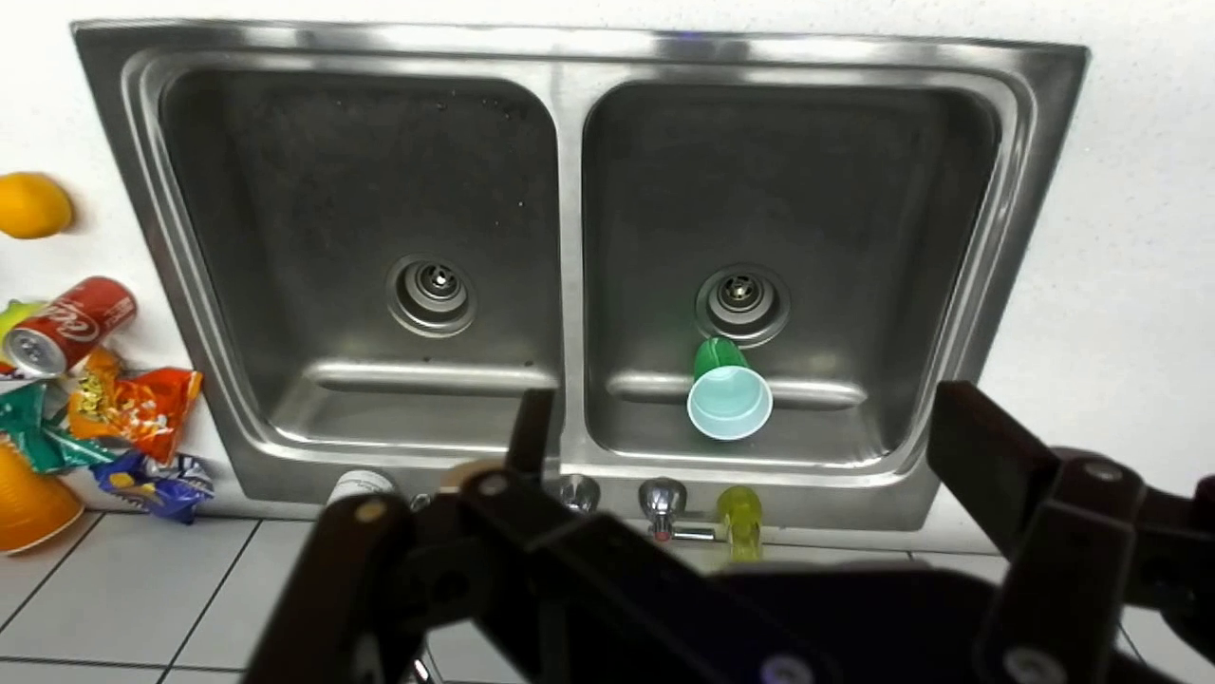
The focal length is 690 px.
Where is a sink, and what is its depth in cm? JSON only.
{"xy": [570, 238], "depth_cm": 65.4}
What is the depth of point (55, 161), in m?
0.644
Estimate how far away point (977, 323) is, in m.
0.675
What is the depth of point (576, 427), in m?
0.782
